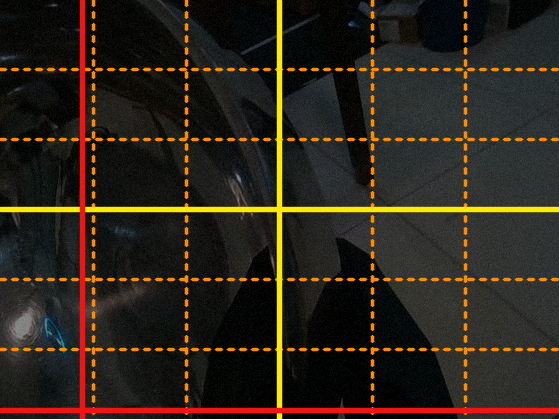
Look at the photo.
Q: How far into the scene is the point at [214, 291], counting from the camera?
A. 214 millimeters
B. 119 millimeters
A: B
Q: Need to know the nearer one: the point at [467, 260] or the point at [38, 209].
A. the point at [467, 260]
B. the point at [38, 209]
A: B
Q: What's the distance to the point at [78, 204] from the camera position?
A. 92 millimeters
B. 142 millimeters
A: B
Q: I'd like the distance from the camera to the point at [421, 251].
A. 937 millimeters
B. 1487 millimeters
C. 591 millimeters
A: A
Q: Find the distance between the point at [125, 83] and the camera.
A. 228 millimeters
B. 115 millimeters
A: B
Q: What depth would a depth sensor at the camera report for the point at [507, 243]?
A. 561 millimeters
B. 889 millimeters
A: B
